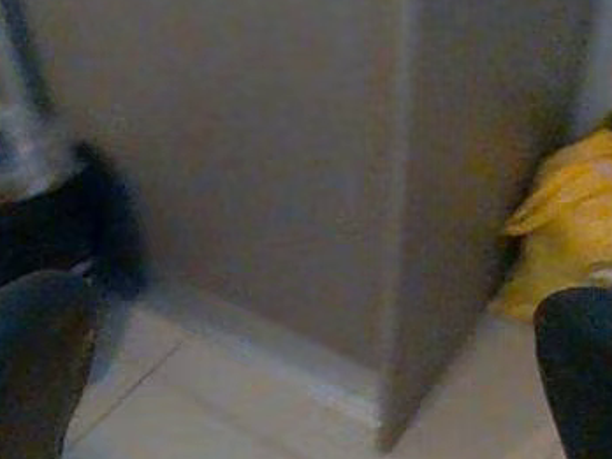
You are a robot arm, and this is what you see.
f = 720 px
How distant is the surface at x=489, y=347 from the surface at x=138, y=456?
It comes to 51.4 cm.
How far is the surface at x=581, y=14 away from the surface at x=347, y=2?
Close to 47.1 cm.
How much farther off is the surface at x=407, y=248 than the surface at x=584, y=378?
The surface at x=407, y=248 is 63.9 cm farther back.
distance from camera to the surface at x=347, y=2?
About 64.3 cm from the camera.
What's the depth to the surface at x=605, y=113?
Looks like 112.5 cm.
the depth at the surface at x=138, y=456?
It's 92.7 cm away.
